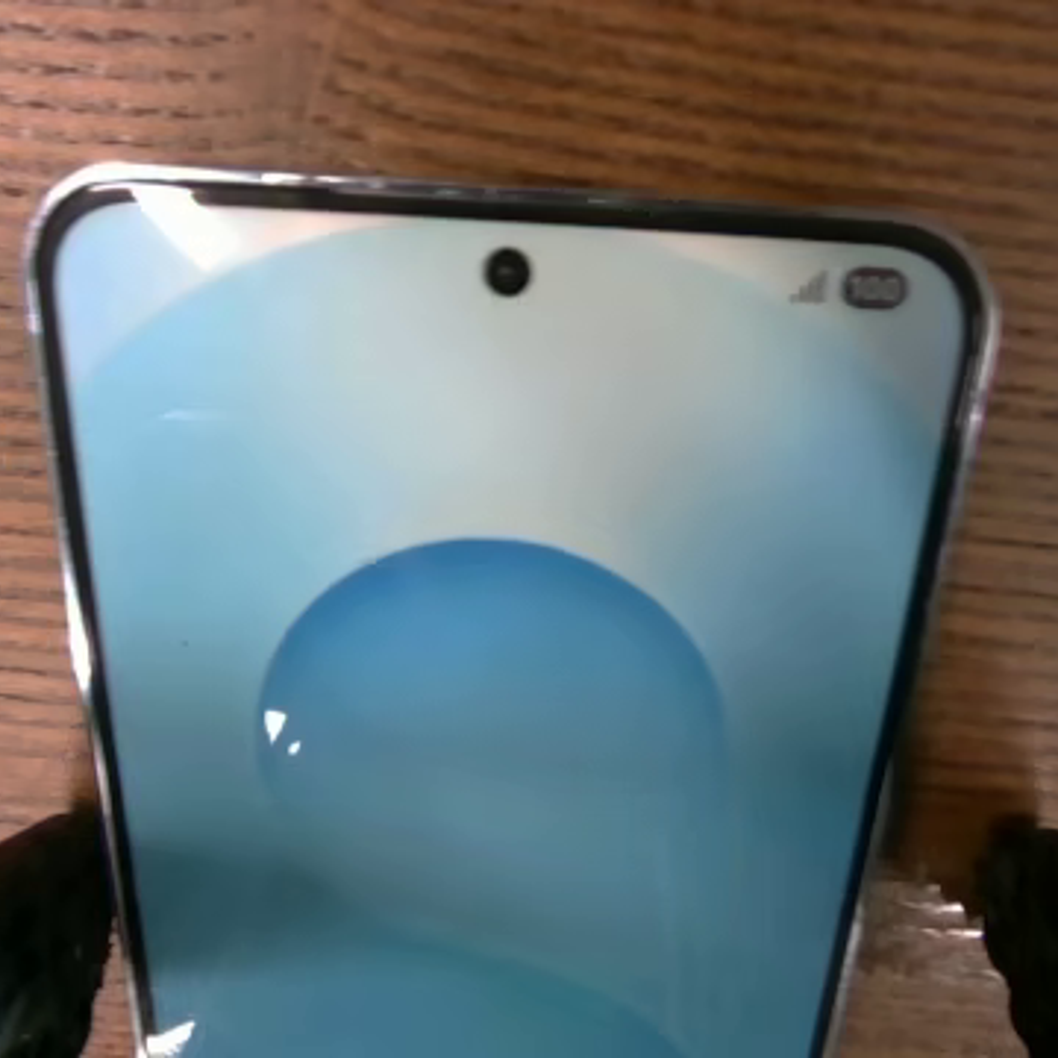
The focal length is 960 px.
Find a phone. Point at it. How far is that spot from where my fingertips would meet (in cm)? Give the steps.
Where the fingertips would meet: pixel (557, 869), depth ≈ 9.5 cm
Phone: pixel (515, 445), depth ≈ 7.7 cm
Ahead = object depth - fingertip depth = 7.7 - 9.5 = -1.8 cm
Right of the fingertips ≈ -0.3 cm
Down from the fingertips ≈ -4.1 cm
Distance = √(ahead² + right² + down²) = √((-1.8)² + (-0.3)² + (-4.1)²) = 4.5 cm
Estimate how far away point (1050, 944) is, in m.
0.087
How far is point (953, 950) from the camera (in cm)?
10.1
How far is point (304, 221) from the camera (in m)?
0.073
